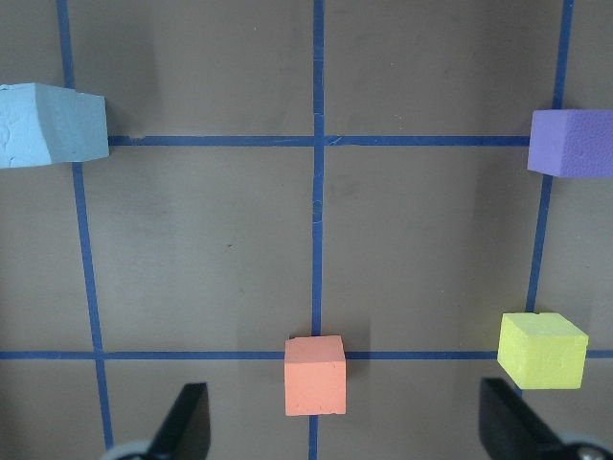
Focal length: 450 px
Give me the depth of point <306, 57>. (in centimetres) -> 43.0 cm
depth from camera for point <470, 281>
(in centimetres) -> 48.5 cm
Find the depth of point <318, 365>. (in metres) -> 0.441 m
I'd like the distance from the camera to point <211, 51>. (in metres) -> 0.429 m
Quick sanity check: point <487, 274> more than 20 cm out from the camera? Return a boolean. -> true
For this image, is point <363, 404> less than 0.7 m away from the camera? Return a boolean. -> true
